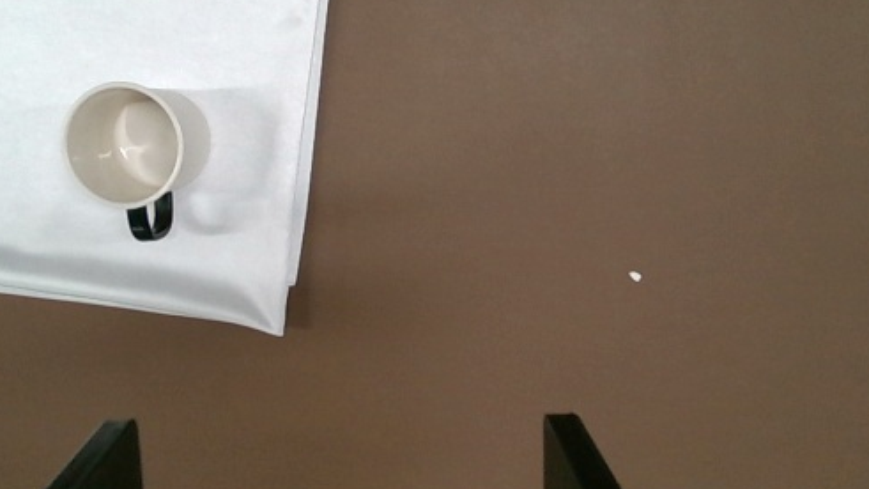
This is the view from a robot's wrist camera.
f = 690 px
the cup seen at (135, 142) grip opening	10 centimetres
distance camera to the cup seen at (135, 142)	59 centimetres
